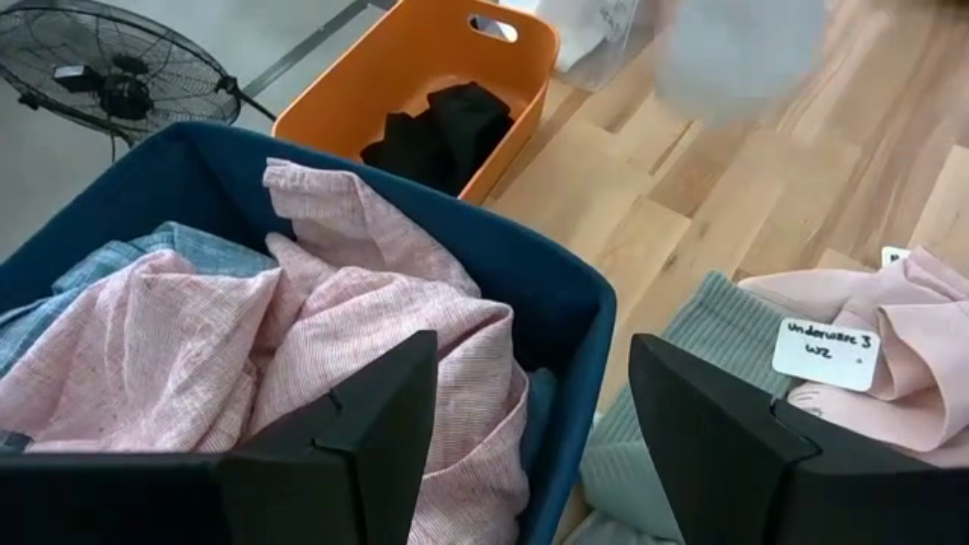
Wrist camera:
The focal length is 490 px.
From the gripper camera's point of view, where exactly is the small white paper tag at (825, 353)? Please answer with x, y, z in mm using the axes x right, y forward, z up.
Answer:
(201, 289, -46)
